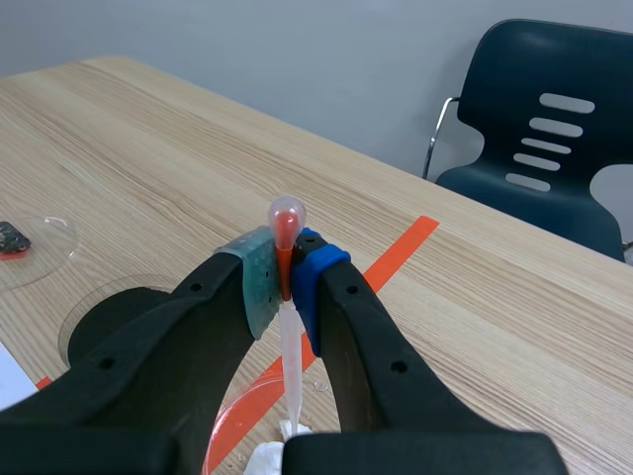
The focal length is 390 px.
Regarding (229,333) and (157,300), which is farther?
(157,300)

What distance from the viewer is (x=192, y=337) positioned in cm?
7.9

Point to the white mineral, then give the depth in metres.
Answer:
(272, 460), 0.202 metres

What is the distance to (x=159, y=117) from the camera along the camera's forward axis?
1.731 feet

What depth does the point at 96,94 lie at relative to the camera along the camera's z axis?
1.872 ft

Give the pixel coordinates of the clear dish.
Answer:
(220,428)

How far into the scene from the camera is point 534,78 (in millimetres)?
831

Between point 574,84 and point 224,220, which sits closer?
point 224,220

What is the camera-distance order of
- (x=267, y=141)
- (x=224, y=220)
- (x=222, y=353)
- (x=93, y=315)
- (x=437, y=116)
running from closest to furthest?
(x=222, y=353) → (x=93, y=315) → (x=224, y=220) → (x=267, y=141) → (x=437, y=116)

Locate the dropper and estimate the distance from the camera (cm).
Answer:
[289, 361], 14.4 cm

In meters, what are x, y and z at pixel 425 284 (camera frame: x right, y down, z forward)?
(0.086, 0.041, 0.324)

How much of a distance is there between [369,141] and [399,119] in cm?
10.3

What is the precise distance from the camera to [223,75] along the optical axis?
1.008 meters

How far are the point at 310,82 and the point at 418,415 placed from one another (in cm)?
103.9

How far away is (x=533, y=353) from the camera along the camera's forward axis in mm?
278

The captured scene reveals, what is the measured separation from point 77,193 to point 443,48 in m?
0.849

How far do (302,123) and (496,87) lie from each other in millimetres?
501

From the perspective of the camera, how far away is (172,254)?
33.1 centimetres

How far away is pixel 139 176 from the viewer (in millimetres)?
416

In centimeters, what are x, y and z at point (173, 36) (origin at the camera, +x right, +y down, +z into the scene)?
(-36.3, -48.6, 93.3)
